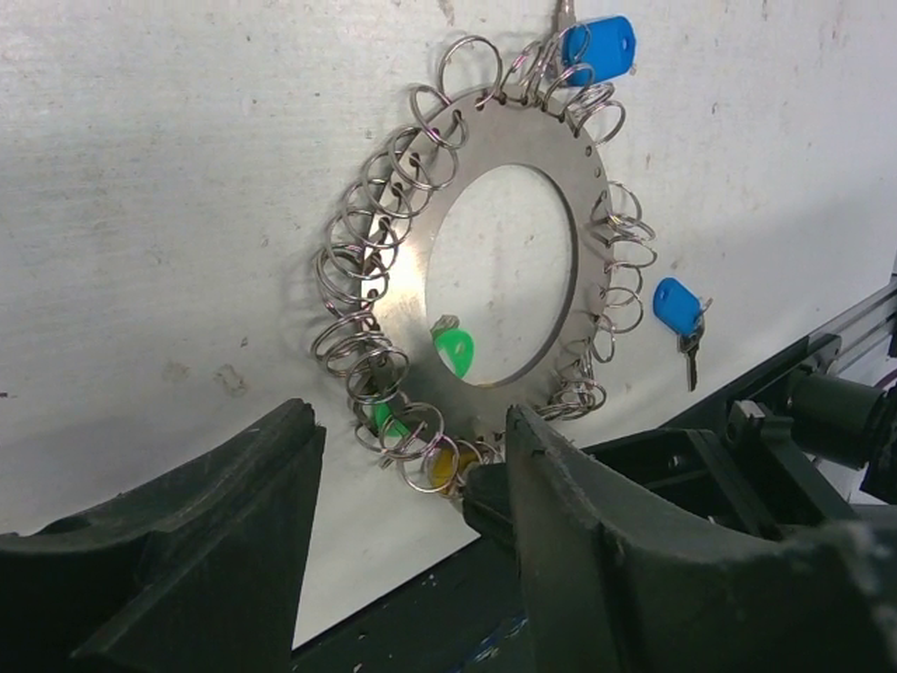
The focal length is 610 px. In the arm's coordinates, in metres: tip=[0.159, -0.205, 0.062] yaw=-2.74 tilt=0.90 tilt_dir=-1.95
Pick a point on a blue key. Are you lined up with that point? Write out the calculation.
Blue key: at (674, 302)
Spot straight below the gripper: (298, 359)
Offset right in the image ~ 0.222 m
Offset up in the image ~ -0.014 m (measured in the arm's xy plane; from this camera angle, the point appears above the landing spot)
Image right, in the arm's axes = (cos(yaw), sin(yaw)) = (cos(-2.74), sin(-2.74)) = (-0.920, -0.391)
Image up, in the arm's axes = (-sin(yaw), cos(yaw)) = (0.391, -0.920)
Move = offset right * image right + offset up * image up = 0.222 * (-0.920, -0.391) + (-0.014) * (0.391, -0.920) = (-0.210, -0.074) m
New position = tip + move = (0.159, -0.205) + (-0.210, -0.074) = (-0.051, -0.279) m
Distance to move = sqrt((-0.210)**2 + (-0.074)**2) = 0.223 m
Lined up (within 0.02 m)? 0.223 >= 0.02, so no
